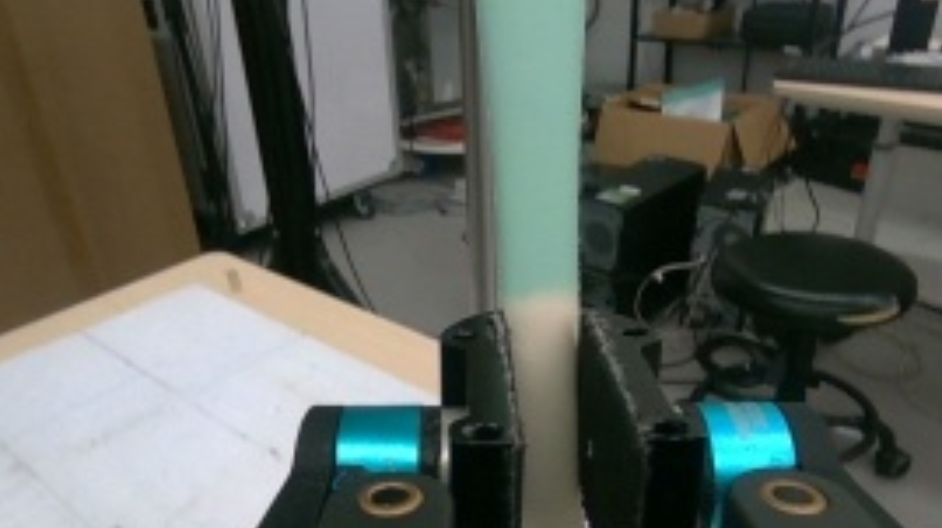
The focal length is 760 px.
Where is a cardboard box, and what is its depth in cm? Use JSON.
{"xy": [740, 141], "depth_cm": 269.4}
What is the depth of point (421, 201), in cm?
297.3
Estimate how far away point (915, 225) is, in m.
2.474
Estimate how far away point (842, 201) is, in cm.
287.4
